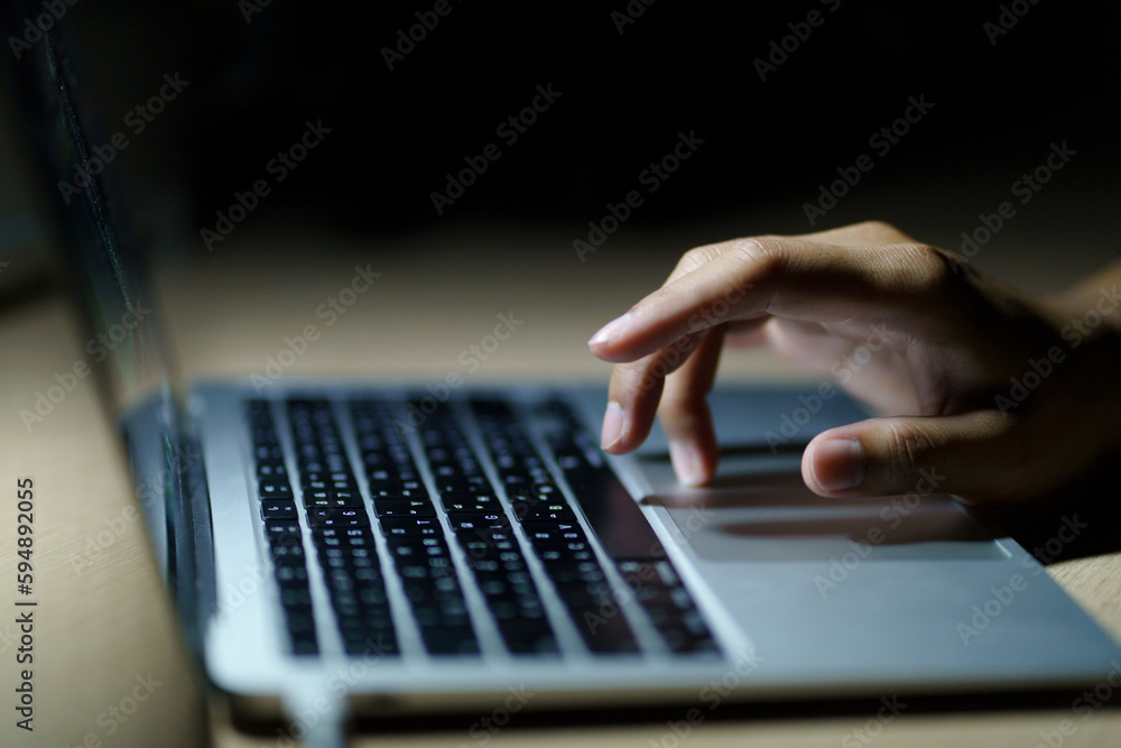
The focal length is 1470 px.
Query: Estimate the camera's range to the laptop keyboard at 462,519. A rough figure will do.
Result: approximately 39 centimetres
